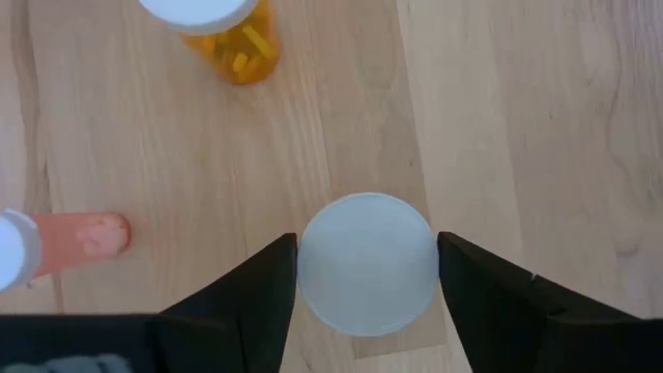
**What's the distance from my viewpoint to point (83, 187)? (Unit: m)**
About 0.167 m from the camera.

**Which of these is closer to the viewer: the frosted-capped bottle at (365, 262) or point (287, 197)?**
The frosted-capped bottle at (365, 262) is nearer the lens.

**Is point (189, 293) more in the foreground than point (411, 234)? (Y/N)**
N

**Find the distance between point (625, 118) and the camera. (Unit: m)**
About 0.176 m.

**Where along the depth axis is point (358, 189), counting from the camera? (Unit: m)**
0.171 m.

